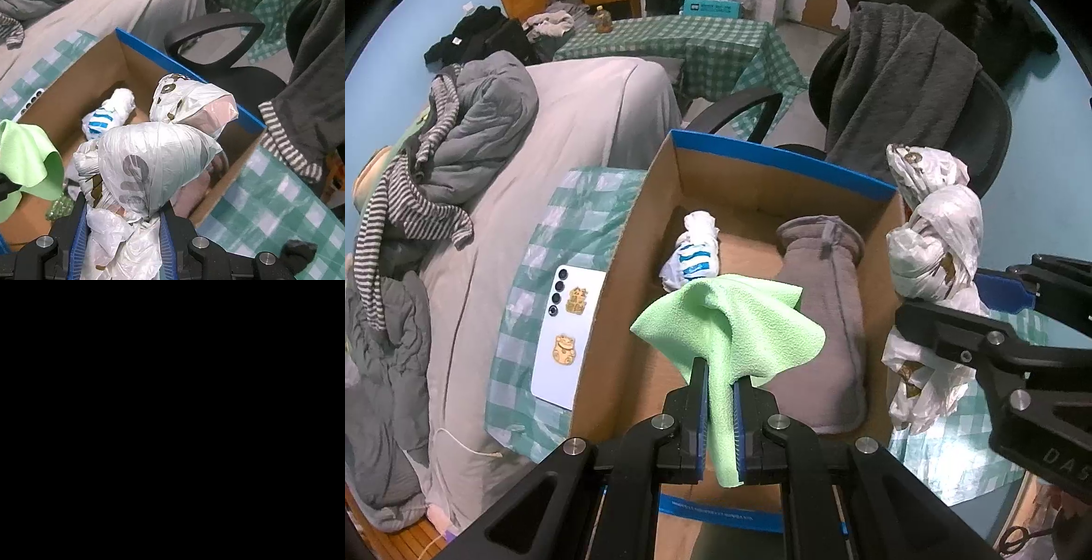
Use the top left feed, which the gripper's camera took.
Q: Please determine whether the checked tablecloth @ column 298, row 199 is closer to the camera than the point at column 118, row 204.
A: no
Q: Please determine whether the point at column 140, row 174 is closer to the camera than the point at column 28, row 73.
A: yes
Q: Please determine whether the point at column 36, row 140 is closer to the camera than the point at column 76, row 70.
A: yes
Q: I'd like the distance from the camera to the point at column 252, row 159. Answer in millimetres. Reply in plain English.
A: That's 329 mm.
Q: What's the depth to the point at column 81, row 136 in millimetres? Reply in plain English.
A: 340 mm, roughly.
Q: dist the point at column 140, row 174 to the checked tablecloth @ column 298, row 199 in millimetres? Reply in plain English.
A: Close to 316 mm.
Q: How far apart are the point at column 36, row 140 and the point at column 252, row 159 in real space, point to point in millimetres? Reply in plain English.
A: I get 289 mm.
